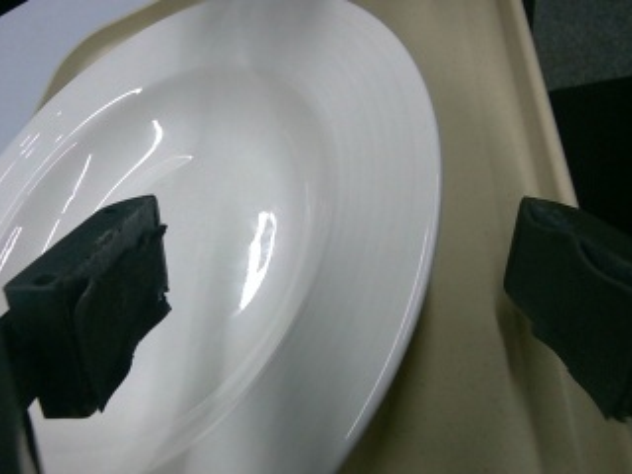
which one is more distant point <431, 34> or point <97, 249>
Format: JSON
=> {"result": "point <431, 34>"}
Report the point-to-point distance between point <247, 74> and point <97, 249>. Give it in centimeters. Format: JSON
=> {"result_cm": 11.0}
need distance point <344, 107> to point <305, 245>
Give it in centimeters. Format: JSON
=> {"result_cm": 4.6}
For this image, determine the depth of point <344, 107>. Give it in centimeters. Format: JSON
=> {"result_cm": 12.6}
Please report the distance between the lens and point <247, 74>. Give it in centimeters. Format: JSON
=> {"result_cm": 16.3}
